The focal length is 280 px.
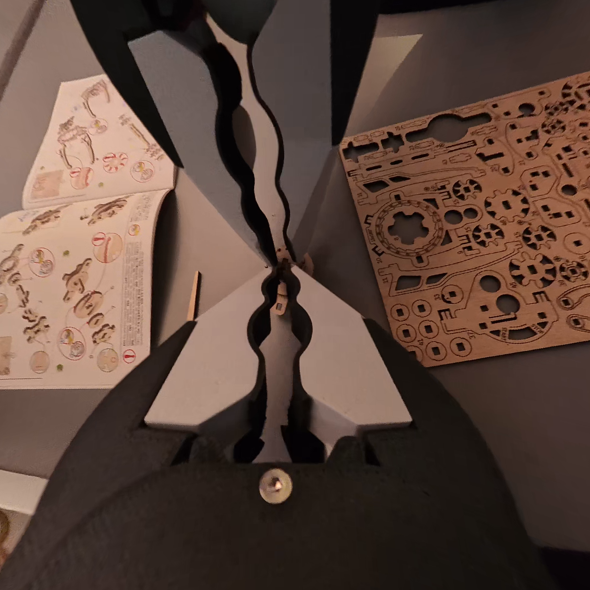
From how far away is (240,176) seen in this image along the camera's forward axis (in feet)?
0.385

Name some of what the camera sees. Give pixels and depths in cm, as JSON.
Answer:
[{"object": "thin wooden stick", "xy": [193, 295], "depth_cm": 18.2}, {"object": "open instruction booklet", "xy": [68, 266], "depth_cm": 18.8}, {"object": "laser-cut wooden parts sheet", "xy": [490, 231], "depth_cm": 16.9}]

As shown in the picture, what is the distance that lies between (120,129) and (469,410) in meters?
0.337

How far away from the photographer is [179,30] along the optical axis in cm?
9.0

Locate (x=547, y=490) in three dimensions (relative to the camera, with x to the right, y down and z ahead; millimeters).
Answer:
(115, 89, 132)

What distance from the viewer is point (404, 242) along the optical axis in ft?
0.580

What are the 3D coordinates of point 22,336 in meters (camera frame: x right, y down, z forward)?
(-0.189, 0.028, 0.185)

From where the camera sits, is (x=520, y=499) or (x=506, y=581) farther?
(x=520, y=499)

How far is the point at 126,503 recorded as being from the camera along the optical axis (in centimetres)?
4.7

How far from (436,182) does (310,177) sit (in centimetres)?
11.4

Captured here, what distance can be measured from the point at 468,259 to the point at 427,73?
15.5cm

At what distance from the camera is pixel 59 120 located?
0.260m

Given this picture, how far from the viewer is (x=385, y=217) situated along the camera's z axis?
0.181m

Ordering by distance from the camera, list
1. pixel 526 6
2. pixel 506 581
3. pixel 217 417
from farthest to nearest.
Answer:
pixel 526 6
pixel 217 417
pixel 506 581

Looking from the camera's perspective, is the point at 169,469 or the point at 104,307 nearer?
the point at 169,469

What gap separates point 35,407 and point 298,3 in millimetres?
253

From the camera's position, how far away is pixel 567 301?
0.152 m

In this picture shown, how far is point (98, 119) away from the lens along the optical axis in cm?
25.2
